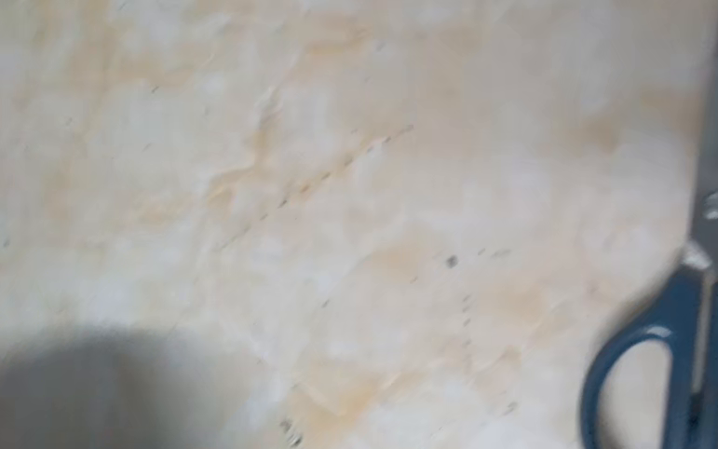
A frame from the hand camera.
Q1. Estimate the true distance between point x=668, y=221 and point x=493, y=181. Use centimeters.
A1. 5.8 centimeters

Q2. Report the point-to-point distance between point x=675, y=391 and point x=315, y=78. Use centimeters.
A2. 16.4 centimeters

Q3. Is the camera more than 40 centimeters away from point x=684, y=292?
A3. nope

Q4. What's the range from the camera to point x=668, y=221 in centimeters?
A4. 18.7 centimeters

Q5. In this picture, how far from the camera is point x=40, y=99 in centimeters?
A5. 30.9 centimeters

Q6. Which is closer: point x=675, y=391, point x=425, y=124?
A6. point x=675, y=391

